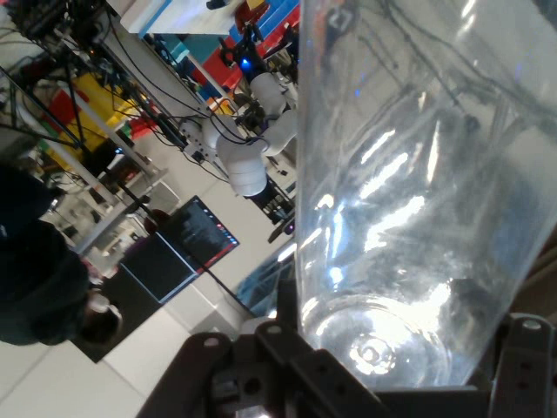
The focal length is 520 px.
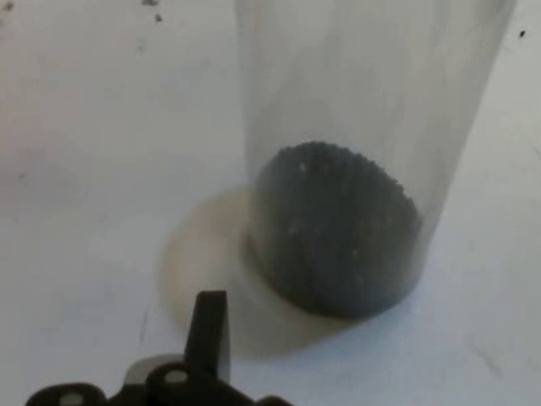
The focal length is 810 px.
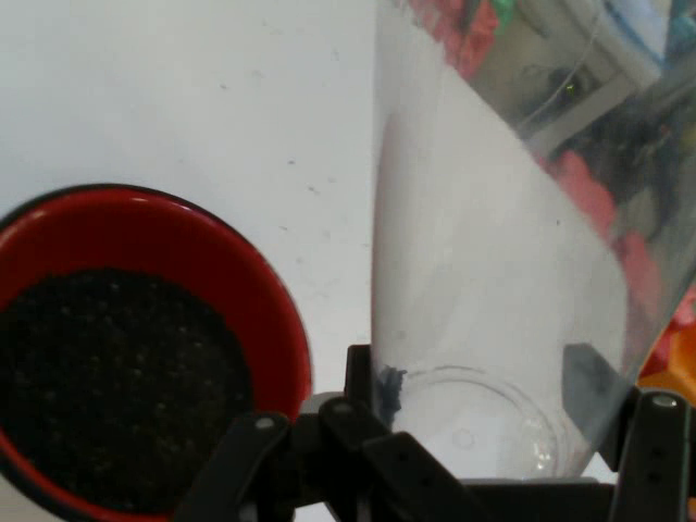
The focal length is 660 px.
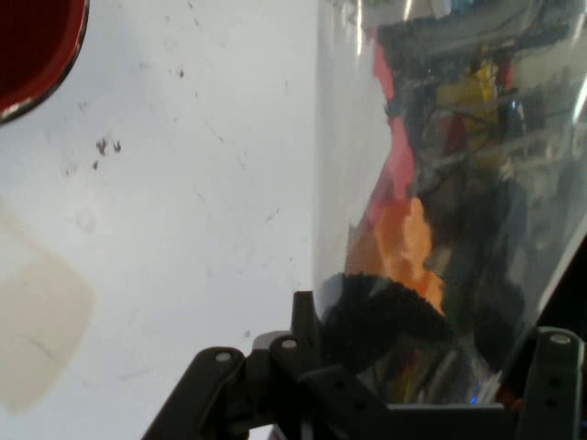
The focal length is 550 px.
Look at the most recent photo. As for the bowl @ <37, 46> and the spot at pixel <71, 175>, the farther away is the spot at pixel <71, 175>.
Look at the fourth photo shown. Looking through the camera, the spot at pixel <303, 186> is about 0.49 meters away.
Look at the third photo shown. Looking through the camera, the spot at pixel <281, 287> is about 0.34 meters away.
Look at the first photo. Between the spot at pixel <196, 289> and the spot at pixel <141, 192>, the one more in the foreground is the spot at pixel <141, 192>.
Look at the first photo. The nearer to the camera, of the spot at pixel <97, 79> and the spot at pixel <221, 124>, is the spot at pixel <221, 124>.
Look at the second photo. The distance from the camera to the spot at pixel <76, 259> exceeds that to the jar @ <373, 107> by 0.12 meters.
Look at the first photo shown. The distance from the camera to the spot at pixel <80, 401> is 3.97 meters.
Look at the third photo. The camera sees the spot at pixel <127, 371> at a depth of 0.28 meters.
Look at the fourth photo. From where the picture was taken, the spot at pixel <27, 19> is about 0.22 meters away.
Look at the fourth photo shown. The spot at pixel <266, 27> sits 0.47 meters from the camera.
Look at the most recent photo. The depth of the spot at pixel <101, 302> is 0.28 meters.
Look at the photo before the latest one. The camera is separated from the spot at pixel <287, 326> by 0.33 meters.
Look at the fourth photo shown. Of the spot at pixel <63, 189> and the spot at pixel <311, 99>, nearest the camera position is the spot at pixel <63, 189>.
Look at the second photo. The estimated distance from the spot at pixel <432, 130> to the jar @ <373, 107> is 0.02 meters.
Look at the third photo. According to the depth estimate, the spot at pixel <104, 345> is 0.29 meters from the camera.
